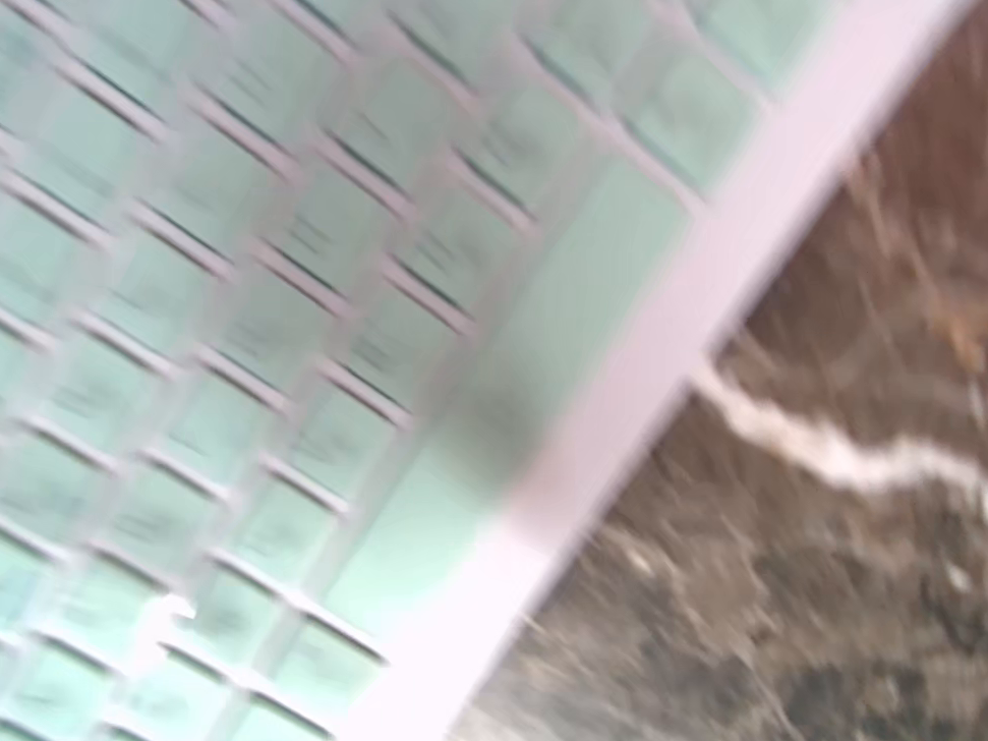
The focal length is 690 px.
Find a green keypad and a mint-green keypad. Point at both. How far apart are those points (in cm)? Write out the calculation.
Green keypad: pixel (279, 538), depth ≈ 11.8 cm
Mint-green keypad: pixel (401, 344), depth ≈ 11.2 cm
Offset across the image ≈ 3.7 cm
Depth offset = 11.8 − 11.2 = 0.6 cm
Distance = √(offset across the image² + depth offset²) = √(3.7² + 0.6²) = 3.7 cm
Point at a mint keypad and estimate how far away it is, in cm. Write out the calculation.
Pixel: (347, 433)
Edge pixels: (312, 480), (363, 404)
Size in pixels = √((363 − 312)² + (480 − 404)²) = 92 px
Real size ≈ 1.5 cm
Distance = focal length × real size / size in pixels = 690 × 1.5 / 92 = 11.2 cm
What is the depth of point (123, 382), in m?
0.110
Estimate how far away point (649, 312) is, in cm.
11.4
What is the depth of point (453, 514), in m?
0.119
